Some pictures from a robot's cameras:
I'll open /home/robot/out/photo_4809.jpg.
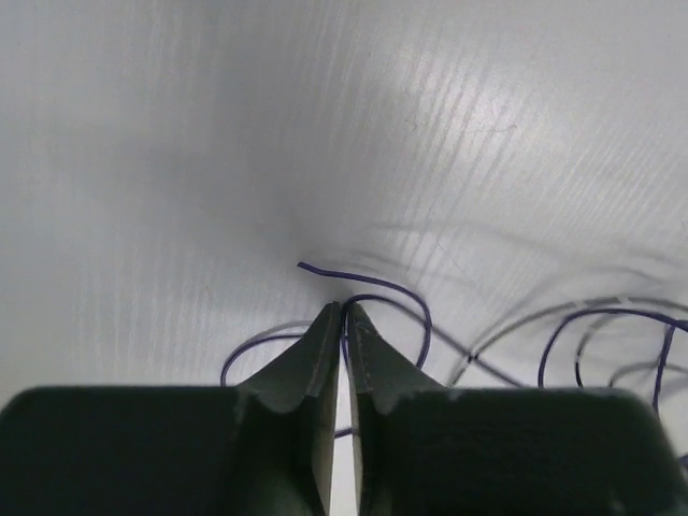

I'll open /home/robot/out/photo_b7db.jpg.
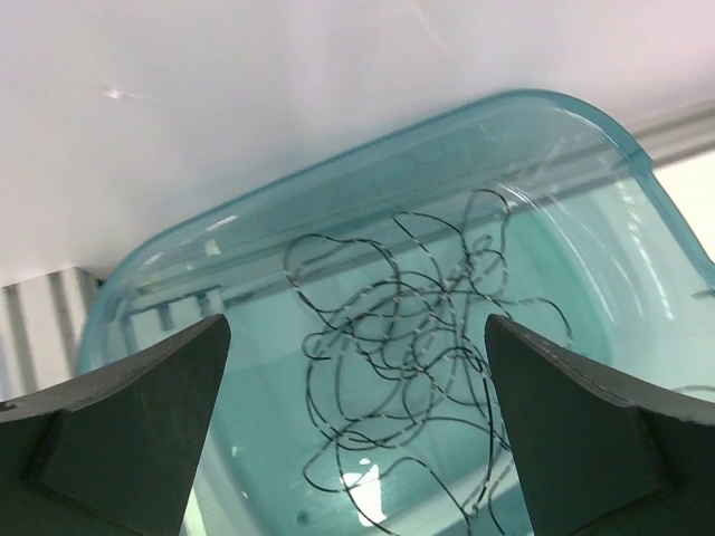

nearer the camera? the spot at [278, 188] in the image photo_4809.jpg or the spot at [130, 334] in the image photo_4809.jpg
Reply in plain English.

Looking at the spot at [278, 188] in the image photo_4809.jpg and the spot at [130, 334] in the image photo_4809.jpg, the camera sits closer to the spot at [278, 188] in the image photo_4809.jpg.

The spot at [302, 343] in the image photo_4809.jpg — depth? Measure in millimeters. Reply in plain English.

The photo places the spot at [302, 343] in the image photo_4809.jpg at a depth of 105 mm.

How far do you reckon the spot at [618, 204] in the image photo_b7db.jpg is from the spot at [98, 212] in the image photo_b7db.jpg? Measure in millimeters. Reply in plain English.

Measured in 3D, the distance from the spot at [618, 204] in the image photo_b7db.jpg to the spot at [98, 212] in the image photo_b7db.jpg is 345 mm.

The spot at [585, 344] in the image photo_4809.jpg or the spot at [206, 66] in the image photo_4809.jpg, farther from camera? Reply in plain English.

Out of the spot at [585, 344] in the image photo_4809.jpg and the spot at [206, 66] in the image photo_4809.jpg, the one further from the camera is the spot at [585, 344] in the image photo_4809.jpg.

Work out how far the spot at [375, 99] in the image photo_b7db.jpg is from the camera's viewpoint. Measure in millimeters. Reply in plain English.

The spot at [375, 99] in the image photo_b7db.jpg is at a depth of 247 mm.

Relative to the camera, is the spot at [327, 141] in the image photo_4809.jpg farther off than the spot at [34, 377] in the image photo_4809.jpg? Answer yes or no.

No.

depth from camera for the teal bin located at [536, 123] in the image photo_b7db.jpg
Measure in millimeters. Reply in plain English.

From where the picture was taken, the teal bin located at [536, 123] in the image photo_b7db.jpg is about 289 mm away.

